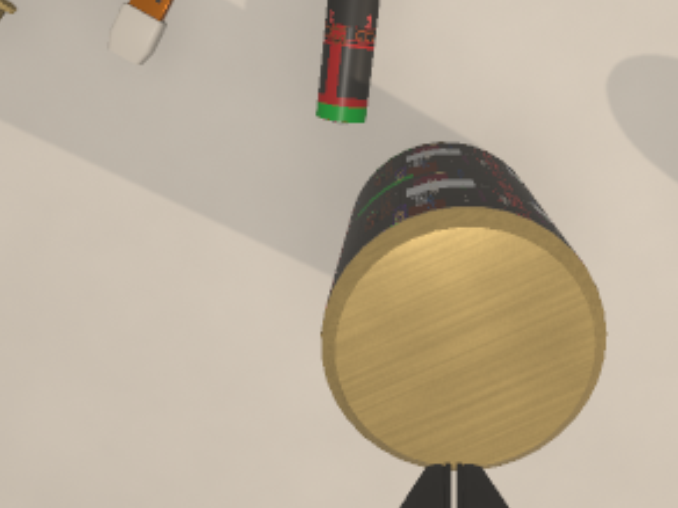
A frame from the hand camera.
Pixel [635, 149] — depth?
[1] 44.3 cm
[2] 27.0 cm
2
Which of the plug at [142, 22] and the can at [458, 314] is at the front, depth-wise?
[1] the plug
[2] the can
2
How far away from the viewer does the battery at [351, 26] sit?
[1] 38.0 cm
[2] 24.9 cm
2
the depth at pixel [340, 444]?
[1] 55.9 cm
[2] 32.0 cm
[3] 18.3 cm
2
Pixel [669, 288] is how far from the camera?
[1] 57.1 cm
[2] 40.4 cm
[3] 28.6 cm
3
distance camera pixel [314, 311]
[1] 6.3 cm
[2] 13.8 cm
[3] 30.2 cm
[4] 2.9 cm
3
